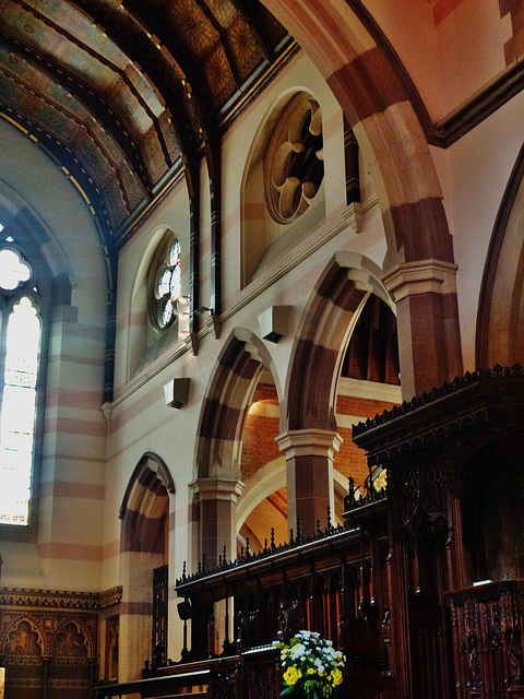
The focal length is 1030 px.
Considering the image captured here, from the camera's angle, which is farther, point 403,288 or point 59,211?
point 59,211

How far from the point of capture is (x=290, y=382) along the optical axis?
36.7 ft

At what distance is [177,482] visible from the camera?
13547 mm

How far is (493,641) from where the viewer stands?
605 cm

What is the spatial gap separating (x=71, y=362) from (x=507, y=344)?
32.2 ft

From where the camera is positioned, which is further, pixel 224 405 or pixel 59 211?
pixel 59 211

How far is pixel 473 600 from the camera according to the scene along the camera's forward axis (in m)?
6.24

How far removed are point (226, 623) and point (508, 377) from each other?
5.37 m

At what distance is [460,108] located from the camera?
8.78 meters

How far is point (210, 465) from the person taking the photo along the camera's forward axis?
12914mm

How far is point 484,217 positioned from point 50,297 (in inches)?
398

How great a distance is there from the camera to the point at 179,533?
13.1 meters

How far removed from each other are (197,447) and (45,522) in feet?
12.8

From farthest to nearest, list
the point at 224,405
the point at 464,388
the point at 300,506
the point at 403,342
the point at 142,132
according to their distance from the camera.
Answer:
the point at 142,132
the point at 224,405
the point at 300,506
the point at 403,342
the point at 464,388

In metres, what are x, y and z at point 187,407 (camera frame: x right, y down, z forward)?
(-0.99, 0.77, 13.55)

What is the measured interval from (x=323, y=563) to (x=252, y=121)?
597 cm

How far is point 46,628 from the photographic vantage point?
14961mm

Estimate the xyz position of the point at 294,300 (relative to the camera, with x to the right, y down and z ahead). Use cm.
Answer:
(36, -54, 1145)

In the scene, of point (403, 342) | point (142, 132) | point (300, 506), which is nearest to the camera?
point (403, 342)

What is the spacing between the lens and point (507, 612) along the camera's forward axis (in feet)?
19.4

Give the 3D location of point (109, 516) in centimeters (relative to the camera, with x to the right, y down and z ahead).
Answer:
(-234, 256, 1581)

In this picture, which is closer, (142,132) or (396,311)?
(396,311)

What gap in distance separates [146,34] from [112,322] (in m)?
4.82
